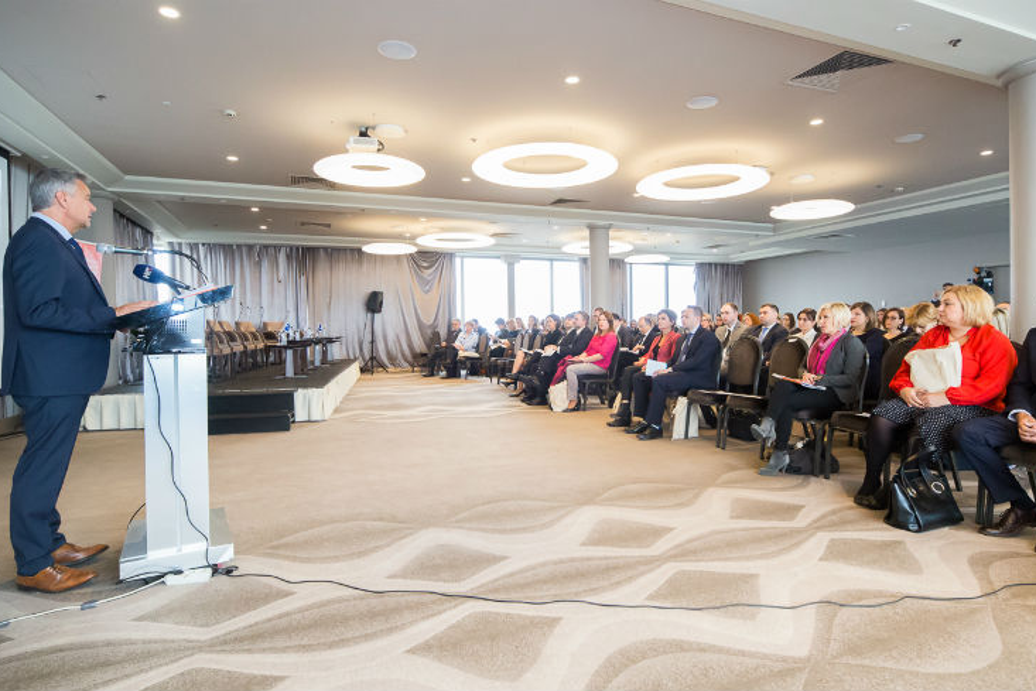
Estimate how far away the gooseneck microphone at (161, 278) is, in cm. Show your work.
Opposite edges: (133, 268), (190, 287)
Real span across the view ≈ 24.9 cm
Span in pixels = √((190 - 133)² + (287 - 268)²) = 60 px
Focal length ≈ 580 px
Distance from the camera = focal length · real span / span in pixels = 580 · 24.9 / 60 = 240.7 cm
